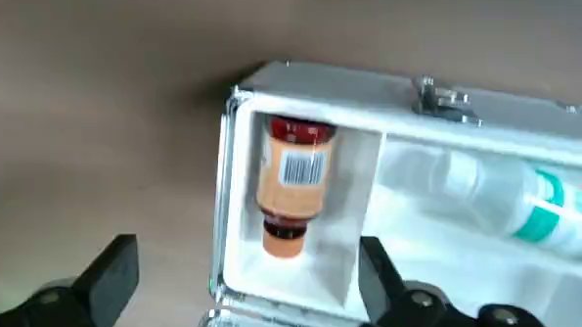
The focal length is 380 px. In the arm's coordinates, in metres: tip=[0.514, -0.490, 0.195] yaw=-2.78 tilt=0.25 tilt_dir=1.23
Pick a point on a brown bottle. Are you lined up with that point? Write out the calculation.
Brown bottle: at (289, 200)
Where the gripper would land: (279, 165)
Gap right in the image ≈ 0.005 m
Gap up in the image ≈ -0.022 m
Image right, in the arm's axes = (cos(yaw), sin(yaw)) = (cos(-2.78), sin(-2.78)) = (-0.935, -0.354)
Image up, in the arm's axes = (-sin(yaw), cos(yaw)) = (0.354, -0.935)
Move = gap right × image right + gap up × image up = 0.005 × (-0.935, -0.354) + (-0.022) × (0.354, -0.935) = (-0.012, 0.019) m
New position = tip + move = (0.514, -0.490) + (-0.012, 0.019) = (0.502, -0.471) m
Length of the move = √((-0.012)² + 0.019²) = 0.022 m
Lined up (within 0.02 m)? 0.022 ≥ 0.02, so no
